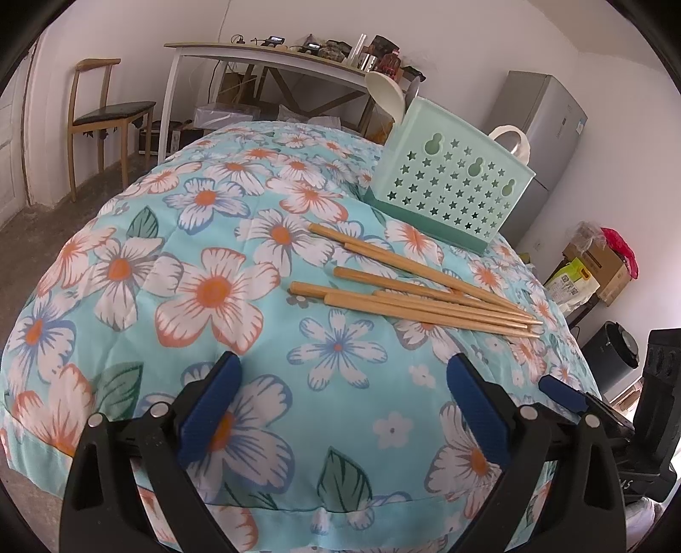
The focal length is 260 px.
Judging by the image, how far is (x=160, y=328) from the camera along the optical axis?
97 millimetres

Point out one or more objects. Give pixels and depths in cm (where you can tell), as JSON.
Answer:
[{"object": "cream spoon", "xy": [387, 91], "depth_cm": 21.1}, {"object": "cluttered white table", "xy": [264, 57]}, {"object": "grey fridge", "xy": [540, 140], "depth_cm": 130.3}, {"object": "cream loop handle", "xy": [511, 138], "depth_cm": 22.8}, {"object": "mint green utensil holder", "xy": [450, 191], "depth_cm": 25.8}, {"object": "wooden chair", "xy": [101, 115]}]

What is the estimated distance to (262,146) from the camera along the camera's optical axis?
292 millimetres

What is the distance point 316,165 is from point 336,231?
0.13m

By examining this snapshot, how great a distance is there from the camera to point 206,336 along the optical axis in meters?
0.11

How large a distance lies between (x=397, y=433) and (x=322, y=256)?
11.8 centimetres

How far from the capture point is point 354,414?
4.11 inches

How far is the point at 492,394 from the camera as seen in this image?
0.07m

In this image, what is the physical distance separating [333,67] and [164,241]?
3.117 feet

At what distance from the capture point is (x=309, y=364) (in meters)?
0.12

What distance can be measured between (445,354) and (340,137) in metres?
0.43

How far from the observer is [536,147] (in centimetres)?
135.3

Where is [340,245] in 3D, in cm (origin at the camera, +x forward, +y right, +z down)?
(19.3, 0.0, -3.0)

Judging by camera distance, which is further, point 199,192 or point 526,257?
point 526,257

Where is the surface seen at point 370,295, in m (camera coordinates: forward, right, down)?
(0.161, 0.019, 0.006)

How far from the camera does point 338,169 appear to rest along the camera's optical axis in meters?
0.31

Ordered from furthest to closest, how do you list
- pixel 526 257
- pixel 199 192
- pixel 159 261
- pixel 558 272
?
pixel 526 257 → pixel 558 272 → pixel 199 192 → pixel 159 261

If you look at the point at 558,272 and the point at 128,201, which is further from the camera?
the point at 558,272
